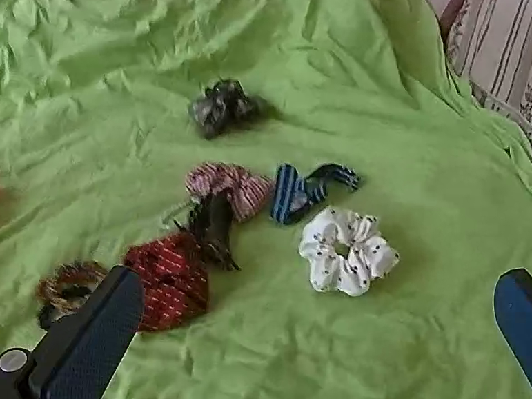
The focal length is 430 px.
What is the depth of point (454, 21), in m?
0.731
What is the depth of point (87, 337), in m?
0.074
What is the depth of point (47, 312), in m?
0.294
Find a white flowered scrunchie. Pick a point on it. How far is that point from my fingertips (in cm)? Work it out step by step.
Where the fingertips would meet: pixel (323, 265), depth ≈ 12.9 cm
White flowered scrunchie: pixel (344, 246), depth ≈ 37.9 cm
Forward = object depth - fingertip depth = 37.9 - 12.9 = 25.0 cm
Right of the fingertips ≈ 2.2 cm
Down from the fingertips ≈ 5.2 cm
Distance = √(forward² + right² + down²) = √(25.0² + 2.2² + 5.2²) = 25.6 cm
